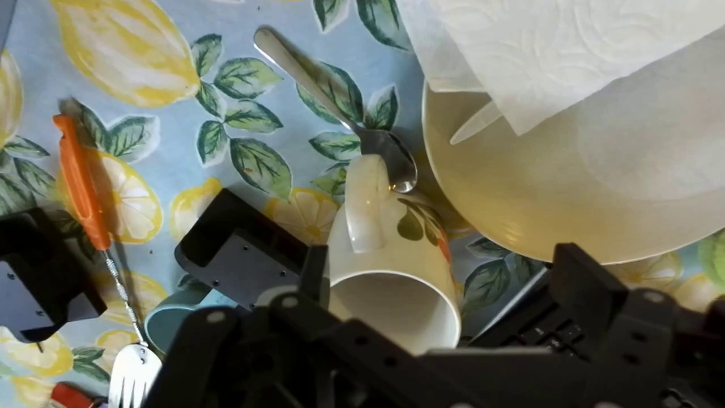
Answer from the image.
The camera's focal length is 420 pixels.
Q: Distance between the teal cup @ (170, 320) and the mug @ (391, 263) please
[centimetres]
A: 21.5 centimetres
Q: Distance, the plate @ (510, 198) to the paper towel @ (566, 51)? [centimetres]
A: 10.2 centimetres
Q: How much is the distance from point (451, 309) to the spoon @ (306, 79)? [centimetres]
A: 15.7 centimetres
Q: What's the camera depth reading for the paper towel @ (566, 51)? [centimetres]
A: 19.1 centimetres
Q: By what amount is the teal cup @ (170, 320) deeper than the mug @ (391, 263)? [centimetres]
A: 12.2 centimetres
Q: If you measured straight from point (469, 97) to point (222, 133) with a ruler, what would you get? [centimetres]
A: 15.9 centimetres
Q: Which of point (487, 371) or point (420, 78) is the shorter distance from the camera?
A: point (487, 371)
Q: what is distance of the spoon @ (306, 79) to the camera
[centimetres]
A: 25.1 centimetres
